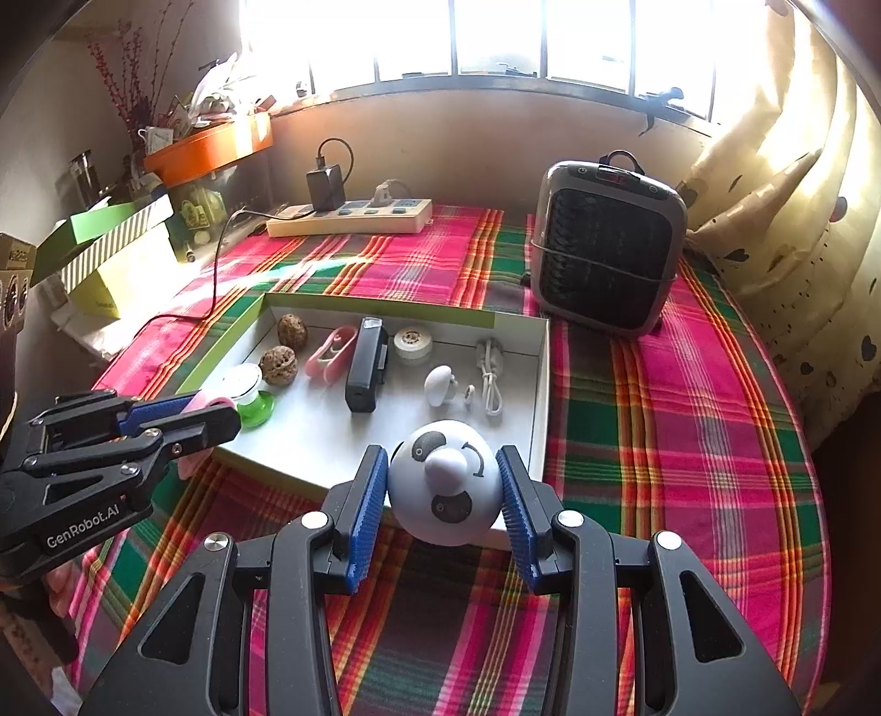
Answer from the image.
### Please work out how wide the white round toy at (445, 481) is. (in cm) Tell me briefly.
The white round toy at (445, 481) is roughly 3.8 centimetres across.

